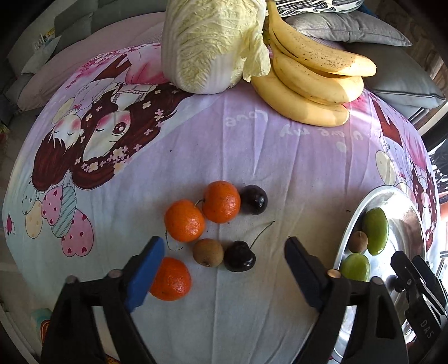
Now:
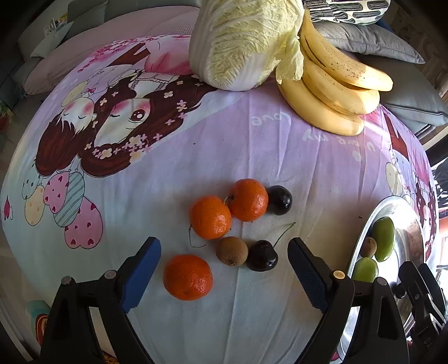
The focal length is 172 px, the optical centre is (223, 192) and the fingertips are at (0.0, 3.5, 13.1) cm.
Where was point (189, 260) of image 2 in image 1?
[165, 262]
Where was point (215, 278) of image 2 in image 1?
[195, 279]
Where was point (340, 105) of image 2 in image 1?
[318, 95]
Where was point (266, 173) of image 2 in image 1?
[241, 173]
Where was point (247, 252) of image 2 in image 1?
[223, 253]
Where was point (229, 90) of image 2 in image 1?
[204, 93]
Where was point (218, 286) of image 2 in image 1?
[199, 286]
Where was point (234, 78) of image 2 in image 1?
[205, 82]
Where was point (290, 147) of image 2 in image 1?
[266, 145]
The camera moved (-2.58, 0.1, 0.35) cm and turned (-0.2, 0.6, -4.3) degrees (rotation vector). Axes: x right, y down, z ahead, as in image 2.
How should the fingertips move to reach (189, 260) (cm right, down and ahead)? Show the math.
In image 1: (165, 262)
Lens distortion: too large to triangulate
Depth ~ 12.3 cm
Right of the camera ~ -2.6 cm
Down from the camera ~ 5.2 cm
Offset = (right, down, depth) - fingertips = (-2.6, 5.2, 12.3) - (0.0, 3.5, 13.1) = (-2.6, 1.7, -0.8) cm
Between the fingers? maybe
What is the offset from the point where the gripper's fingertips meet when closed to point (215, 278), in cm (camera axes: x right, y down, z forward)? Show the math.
In image 1: (195, 279)
Lens distortion: too large to triangulate
Depth ~ 13.9 cm
Right of the camera ~ -0.7 cm
Down from the camera ~ 7.6 cm
Offset = (right, down, depth) - fingertips = (-0.7, 7.6, 13.9) - (0.0, 3.5, 13.1) = (-0.7, 4.1, 0.8) cm
Between the fingers? no
